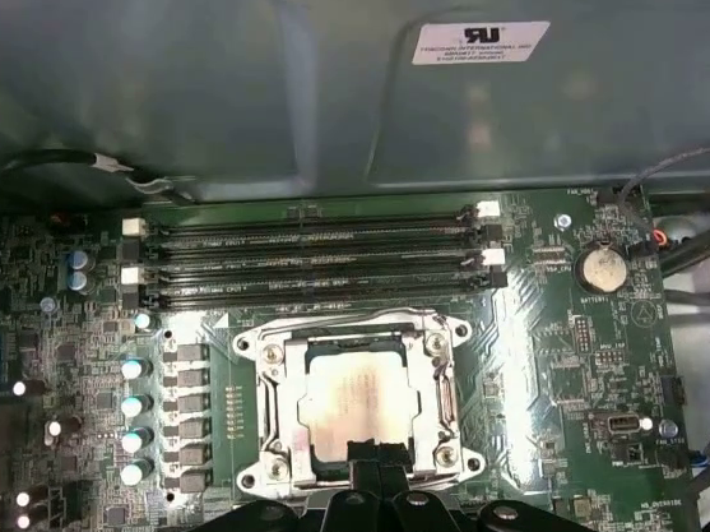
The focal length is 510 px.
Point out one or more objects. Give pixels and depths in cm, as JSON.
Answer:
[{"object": "coin battery", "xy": [599, 266], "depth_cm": 22.7}, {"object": "cpu", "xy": [358, 402], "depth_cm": 20.8}]

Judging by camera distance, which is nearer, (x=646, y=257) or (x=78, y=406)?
(x=78, y=406)

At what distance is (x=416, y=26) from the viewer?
4.61 inches

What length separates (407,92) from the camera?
0.482 ft

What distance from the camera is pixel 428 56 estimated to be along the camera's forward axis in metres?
0.129

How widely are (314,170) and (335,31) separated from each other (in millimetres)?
90

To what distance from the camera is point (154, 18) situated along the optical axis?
0.362 feet

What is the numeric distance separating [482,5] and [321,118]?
2.48 inches

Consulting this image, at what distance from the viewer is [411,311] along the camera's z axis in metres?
0.221

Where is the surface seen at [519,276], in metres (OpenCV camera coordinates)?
(0.075, 0.005, 0.230)

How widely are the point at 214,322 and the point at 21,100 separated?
11.1cm

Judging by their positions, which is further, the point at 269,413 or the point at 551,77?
the point at 269,413

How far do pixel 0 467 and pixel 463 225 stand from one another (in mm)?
217

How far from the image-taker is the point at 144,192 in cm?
20.9

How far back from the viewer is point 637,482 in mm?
218

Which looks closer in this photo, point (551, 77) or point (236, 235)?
point (551, 77)

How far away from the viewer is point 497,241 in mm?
215

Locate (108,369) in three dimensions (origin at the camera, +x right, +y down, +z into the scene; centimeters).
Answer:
(-10.5, 4.4, 21.3)
